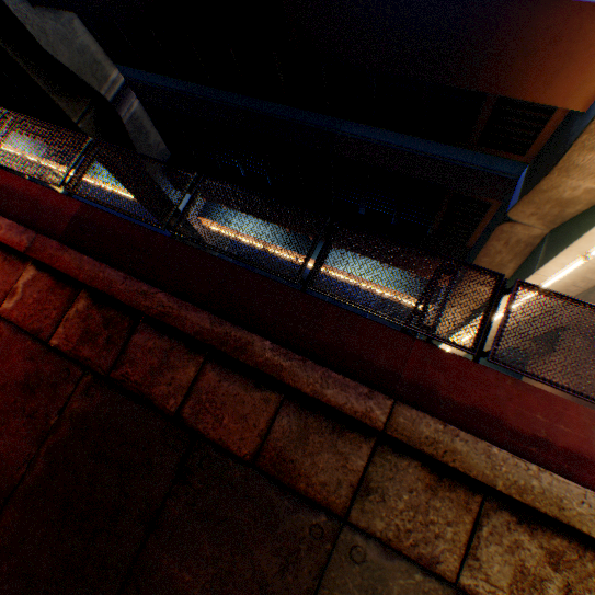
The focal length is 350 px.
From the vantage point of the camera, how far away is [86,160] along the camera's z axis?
656 centimetres

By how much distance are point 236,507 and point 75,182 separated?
6.23m

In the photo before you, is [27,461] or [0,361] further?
[0,361]

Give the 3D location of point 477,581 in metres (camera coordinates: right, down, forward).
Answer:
(1.82, 2.88, 3.58)

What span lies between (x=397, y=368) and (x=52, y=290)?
5.36 m

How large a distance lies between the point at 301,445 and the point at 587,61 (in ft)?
29.2

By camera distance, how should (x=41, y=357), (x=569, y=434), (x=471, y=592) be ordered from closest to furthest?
1. (x=471, y=592)
2. (x=569, y=434)
3. (x=41, y=357)

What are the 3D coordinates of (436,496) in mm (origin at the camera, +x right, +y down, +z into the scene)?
(1514, 2183, 3858)

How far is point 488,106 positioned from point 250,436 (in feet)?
36.2

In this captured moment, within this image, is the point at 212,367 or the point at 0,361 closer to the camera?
the point at 212,367

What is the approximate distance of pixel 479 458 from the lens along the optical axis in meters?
3.78

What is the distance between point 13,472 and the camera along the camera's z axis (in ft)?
15.2

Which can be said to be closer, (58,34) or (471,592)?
(471,592)

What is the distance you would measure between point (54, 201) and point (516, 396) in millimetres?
7910

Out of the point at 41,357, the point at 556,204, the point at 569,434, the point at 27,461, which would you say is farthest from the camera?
the point at 556,204

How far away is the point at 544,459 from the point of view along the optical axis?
4011 millimetres

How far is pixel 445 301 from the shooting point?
4.78 meters

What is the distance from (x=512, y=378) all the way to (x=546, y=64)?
6945 mm

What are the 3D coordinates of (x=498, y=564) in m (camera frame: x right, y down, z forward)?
(2.03, 2.72, 3.59)

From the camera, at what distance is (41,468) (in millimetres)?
4608

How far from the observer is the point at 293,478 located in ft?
13.5

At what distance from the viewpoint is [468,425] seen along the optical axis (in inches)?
166

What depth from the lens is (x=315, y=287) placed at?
5.12m
